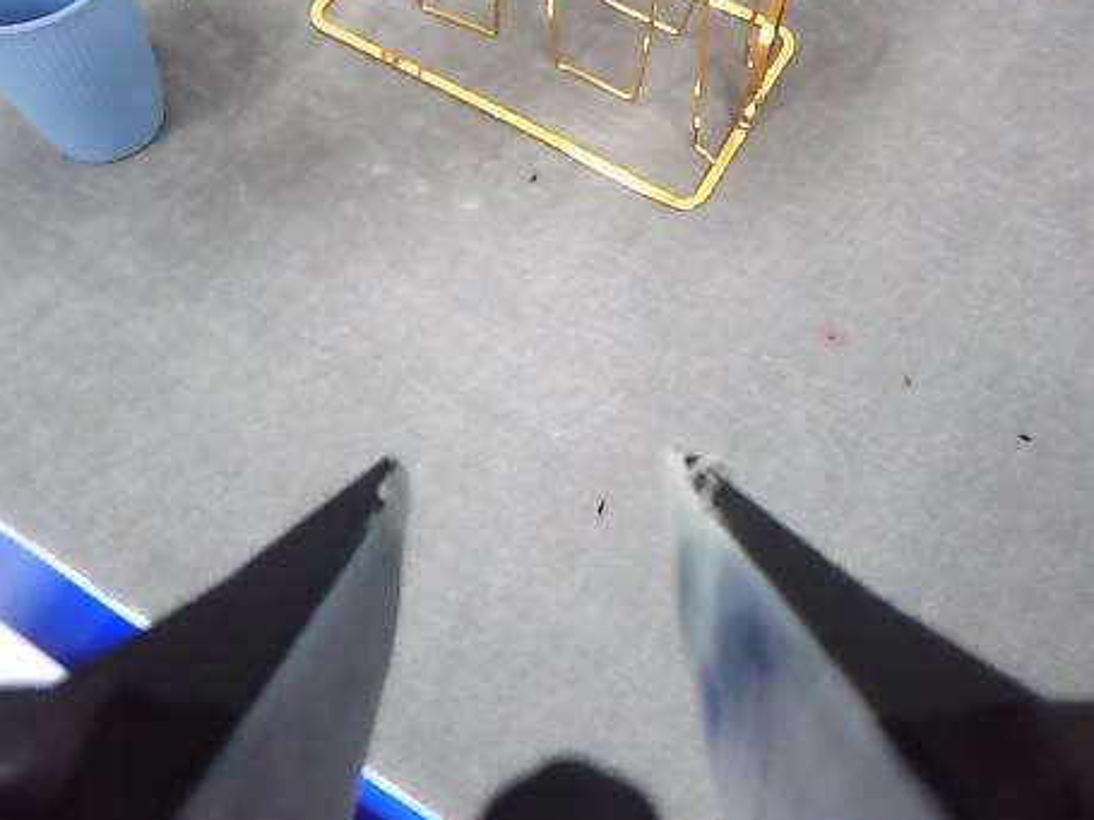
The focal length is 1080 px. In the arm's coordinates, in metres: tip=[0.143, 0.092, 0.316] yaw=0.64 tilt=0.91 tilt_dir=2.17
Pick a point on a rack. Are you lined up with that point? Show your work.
Rack: at (741, 111)
Going straight down, the gripper lands at: (501, 778)
Error right in the picture ≈ 0.109 m
Error up in the picture ≈ 0.298 m
Picture right, in the arm's axes = (cos(yaw), sin(yaw)) = (cos(0.64), sin(0.64)) = (0.802, 0.597)
Picture up, in the arm's axes = (-sin(yaw), cos(yaw)) = (-0.597, 0.802)
Move = error right × picture right + error up × picture up = 0.109 × (0.802, 0.597) + 0.298 × (-0.597, 0.802) = (-0.090, 0.304) m
Goal = tip + move = (0.143, 0.092) + (-0.090, 0.304) = (0.053, 0.396) m
Length of the move = √((-0.090)² + 0.304²) = 0.317 m
Lined up (within 0.02 m)? 0.317 ≥ 0.02, so no
